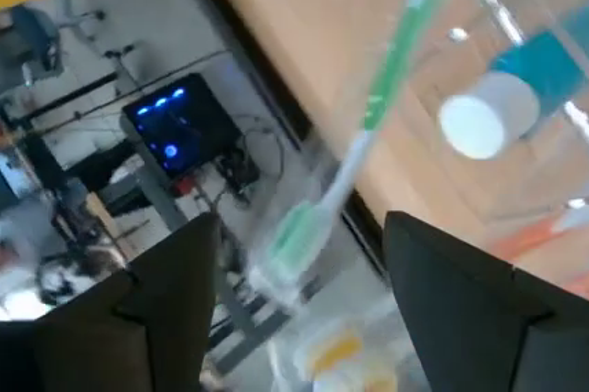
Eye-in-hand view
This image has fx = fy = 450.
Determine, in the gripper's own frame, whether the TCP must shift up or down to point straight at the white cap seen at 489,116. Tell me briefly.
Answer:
Shift up.
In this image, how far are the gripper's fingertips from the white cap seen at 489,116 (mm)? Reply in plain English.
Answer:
Straight-line range from the fingertips to the white cap seen at 489,116: 65 millimeters.
